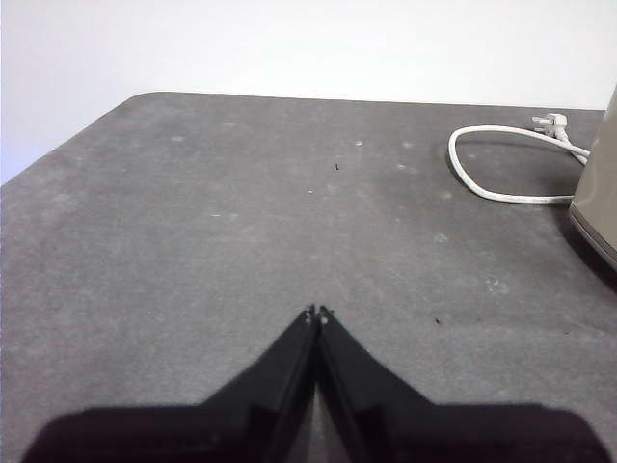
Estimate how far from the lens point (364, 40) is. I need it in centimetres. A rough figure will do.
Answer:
71 cm
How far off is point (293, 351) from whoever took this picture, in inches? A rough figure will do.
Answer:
4 in
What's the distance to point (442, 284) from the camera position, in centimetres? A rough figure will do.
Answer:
34 cm
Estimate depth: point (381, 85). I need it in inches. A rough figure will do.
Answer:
29 in
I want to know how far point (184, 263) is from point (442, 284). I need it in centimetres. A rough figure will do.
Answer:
20 cm
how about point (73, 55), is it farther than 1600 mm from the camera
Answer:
No
